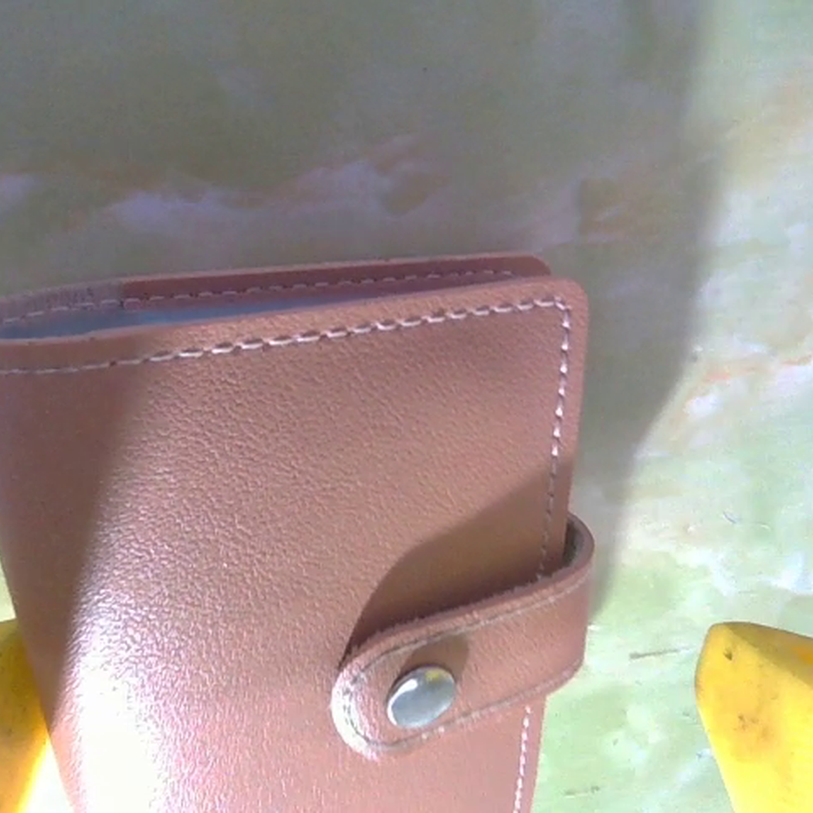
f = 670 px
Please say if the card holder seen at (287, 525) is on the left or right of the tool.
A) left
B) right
A
